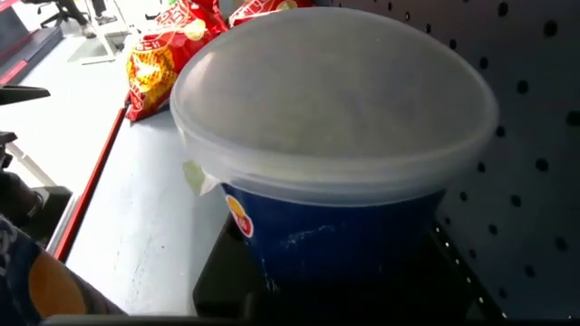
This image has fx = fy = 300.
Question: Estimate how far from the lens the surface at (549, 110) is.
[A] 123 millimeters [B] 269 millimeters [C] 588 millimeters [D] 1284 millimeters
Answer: A

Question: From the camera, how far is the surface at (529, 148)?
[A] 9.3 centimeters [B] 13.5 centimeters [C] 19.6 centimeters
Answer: B

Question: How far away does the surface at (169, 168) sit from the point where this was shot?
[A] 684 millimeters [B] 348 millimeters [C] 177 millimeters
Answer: B

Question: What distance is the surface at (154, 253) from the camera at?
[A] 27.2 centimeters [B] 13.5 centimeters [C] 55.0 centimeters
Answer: A

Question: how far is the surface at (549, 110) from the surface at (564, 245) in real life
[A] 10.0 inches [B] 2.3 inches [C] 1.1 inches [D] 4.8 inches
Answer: B

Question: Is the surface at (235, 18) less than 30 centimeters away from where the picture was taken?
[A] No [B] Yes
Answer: A

